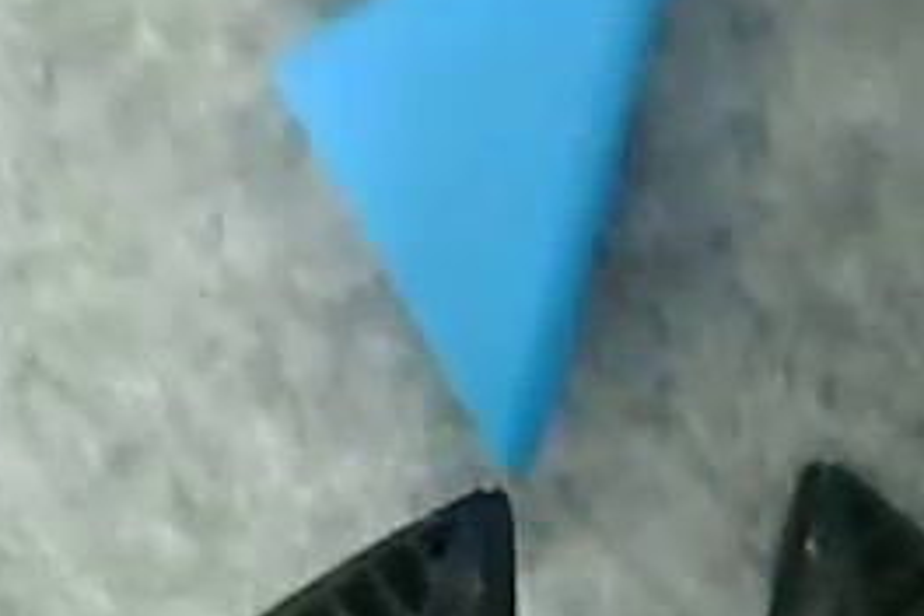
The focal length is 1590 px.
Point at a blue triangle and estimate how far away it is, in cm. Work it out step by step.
Position in the image: (502, 159)
Opposite edges: (285, 53), (629, 145)
Size in pixels = sqrt((629 - 285)^2 + (145 - 53)^2) = 356 px
Physical size: about 2.5 cm
Distance from the camera = focal length * physical size / size in pixels = 1590 * 2.5 / 356 = 11.2 cm
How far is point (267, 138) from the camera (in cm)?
12.0
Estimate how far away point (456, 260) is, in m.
0.112
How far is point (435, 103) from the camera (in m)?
0.111
